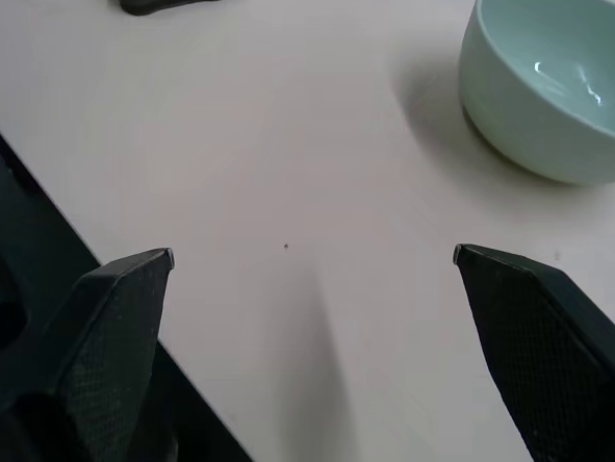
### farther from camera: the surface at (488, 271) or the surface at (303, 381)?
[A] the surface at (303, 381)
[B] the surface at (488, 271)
[A] the surface at (303, 381)

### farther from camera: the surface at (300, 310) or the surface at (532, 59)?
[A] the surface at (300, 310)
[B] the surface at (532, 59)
[B] the surface at (532, 59)

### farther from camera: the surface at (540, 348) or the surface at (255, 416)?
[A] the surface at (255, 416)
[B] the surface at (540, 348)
[A] the surface at (255, 416)

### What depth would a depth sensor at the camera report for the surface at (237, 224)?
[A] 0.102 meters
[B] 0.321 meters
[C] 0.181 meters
[C] 0.181 meters

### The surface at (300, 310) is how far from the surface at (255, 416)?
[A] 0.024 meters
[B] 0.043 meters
[B] 0.043 meters

